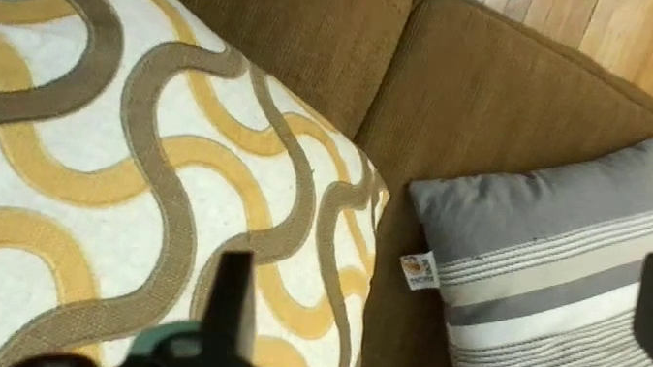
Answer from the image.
Between the spot at 558,81 and the spot at 188,355, which is further from where the shot was taken?
=> The spot at 558,81
Less than 71 centimetres from the camera: is that where the spot at 637,30 is?
=> No
Work out which of the spot at 122,240 and the spot at 208,321 is closer to the camera.
=> The spot at 208,321
what depth is the spot at 270,133 at
[cm]
=> 49.6 centimetres
Estimate how far from the lens the spot at 575,340 is. [cm]
=> 75.7 centimetres
